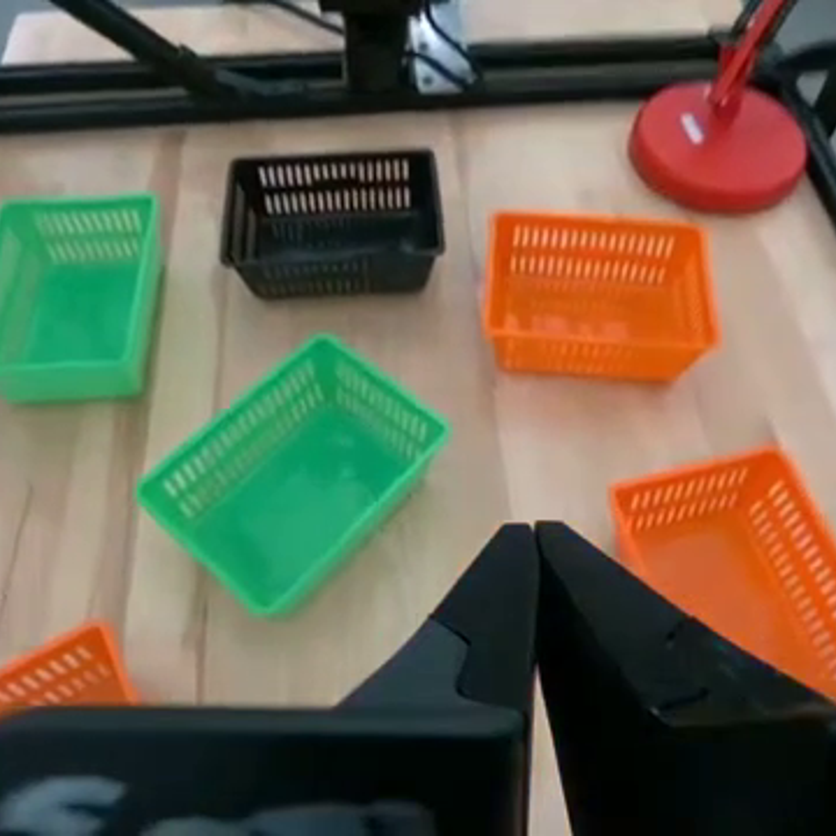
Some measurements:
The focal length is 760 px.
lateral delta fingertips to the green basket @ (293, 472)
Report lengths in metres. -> left 0.116
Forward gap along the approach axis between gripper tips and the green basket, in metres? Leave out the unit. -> 0.345
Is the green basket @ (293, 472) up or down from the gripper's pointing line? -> down
